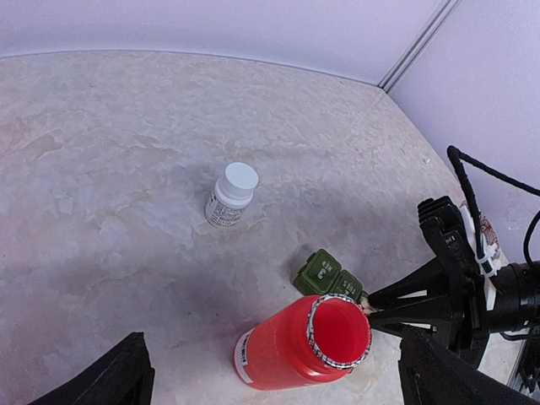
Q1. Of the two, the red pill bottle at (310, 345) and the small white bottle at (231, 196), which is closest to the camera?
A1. The red pill bottle

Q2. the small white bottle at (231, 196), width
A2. 3.2 cm

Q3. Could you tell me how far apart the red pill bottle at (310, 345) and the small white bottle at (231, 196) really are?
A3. 14.0 cm

